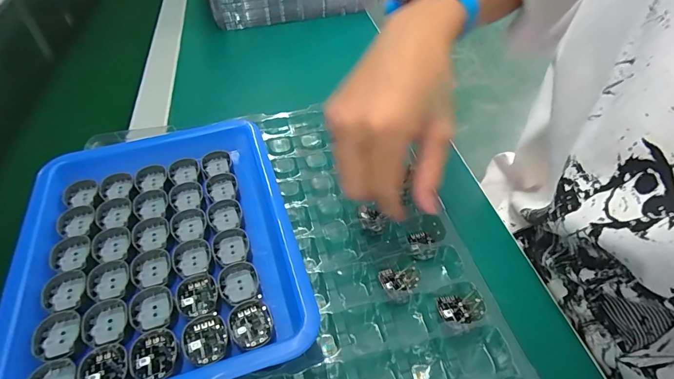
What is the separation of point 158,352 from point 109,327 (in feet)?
0.129

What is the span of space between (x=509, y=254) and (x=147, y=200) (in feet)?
0.971

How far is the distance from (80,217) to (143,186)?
0.049 meters

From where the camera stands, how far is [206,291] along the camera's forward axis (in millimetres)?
239

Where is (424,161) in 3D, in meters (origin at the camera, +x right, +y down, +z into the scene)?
(0.053, -0.017, 0.228)

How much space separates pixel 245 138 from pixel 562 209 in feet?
0.832

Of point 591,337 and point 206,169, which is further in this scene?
point 206,169

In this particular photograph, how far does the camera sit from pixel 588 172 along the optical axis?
8.58 inches

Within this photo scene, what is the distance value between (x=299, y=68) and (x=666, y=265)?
552 mm

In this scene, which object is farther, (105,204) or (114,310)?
(105,204)

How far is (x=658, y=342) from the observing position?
207 mm

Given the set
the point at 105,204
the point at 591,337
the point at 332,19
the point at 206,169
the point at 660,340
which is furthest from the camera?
the point at 332,19

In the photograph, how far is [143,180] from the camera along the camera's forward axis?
30.9cm

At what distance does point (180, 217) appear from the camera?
0.279m

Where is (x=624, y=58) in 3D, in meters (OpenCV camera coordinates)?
(0.163, -0.075, 0.212)

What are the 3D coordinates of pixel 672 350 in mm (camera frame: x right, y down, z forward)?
(178, 85, 198)

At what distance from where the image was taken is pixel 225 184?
305mm

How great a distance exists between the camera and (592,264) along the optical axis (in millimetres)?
227

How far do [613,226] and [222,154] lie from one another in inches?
11.09

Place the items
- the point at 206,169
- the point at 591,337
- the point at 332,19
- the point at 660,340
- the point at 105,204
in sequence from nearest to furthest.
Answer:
1. the point at 660,340
2. the point at 591,337
3. the point at 105,204
4. the point at 206,169
5. the point at 332,19

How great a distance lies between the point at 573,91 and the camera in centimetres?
26.1

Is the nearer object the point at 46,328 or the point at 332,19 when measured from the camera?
the point at 46,328

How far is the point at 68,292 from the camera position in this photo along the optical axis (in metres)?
0.240
